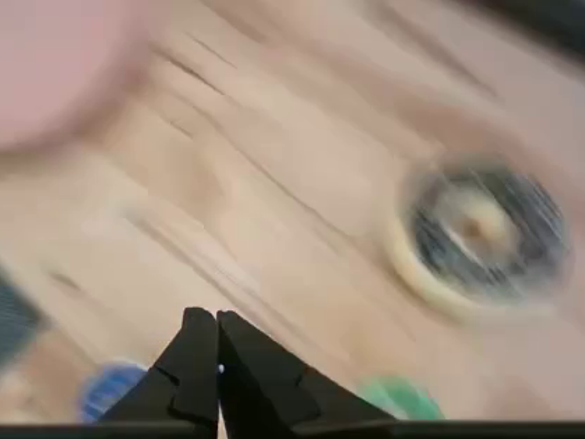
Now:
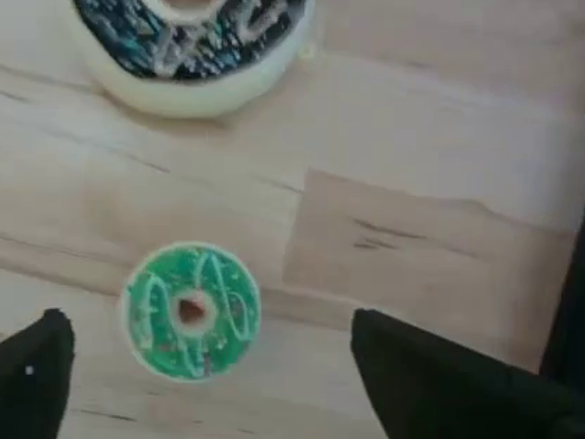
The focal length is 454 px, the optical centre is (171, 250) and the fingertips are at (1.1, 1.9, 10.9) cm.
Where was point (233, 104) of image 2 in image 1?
[472, 308]
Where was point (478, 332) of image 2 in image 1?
out of view
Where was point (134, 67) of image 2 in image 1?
[427, 260]
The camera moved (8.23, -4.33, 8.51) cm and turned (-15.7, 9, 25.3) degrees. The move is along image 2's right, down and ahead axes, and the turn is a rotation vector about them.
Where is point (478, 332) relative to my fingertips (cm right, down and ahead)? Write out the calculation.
In image 1: out of view, so can't triangulate
Depth by eye: about 17.1 cm
Right of the camera = (x - centre x) * depth / focal length = (478 - 171) * 17.1 / 454 = 11.6 cm
Down from the camera = (y - centre y) * depth / focal length = (332 - 250) * 17.1 / 454 = 3.1 cm
From the fingertips = (right, down, depth) - fingertips = (11.6, 3.1, 17.1) - (1.1, 1.9, 10.9) = (10.5, 1.2, 6.2) cm
Would the fingertips close on that exact spot? no
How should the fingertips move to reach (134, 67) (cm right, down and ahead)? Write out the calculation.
In image 1: (427, 260)
Lens distortion: small
With the camera's turn undone = (427, 260) rotated by (15.7, -9, -25.3) degrees = (308, 45)
Shift in x = 308 - 134 = 174 px
Pixels from centre = 308 - 171 = 137 px
Depth = (focal length * move right - pixels from centre * move ahead) / shift = (454 * 8.23 - 137 * 8.51) / 174 = (3736.42 - 1165.87) / 174 = 2570.55 / 174 = 14.8 cm
Right of the camera = (x - centre x) * depth / focal length = (134 - 171) * 14.8 / 454 = -1.2 cm
Down from the camera = (y - centre y) * depth / focal length = (67 - 250) * 14.8 / 454 = -6.0 cm
From the fingertips = (right, down, depth) - fingertips = (-1.2, -6.0, 14.8) - (1.1, 1.9, 10.9) = (-2.3, -7.9, 3.9) cm
Would the fingertips close on that exact spot? no
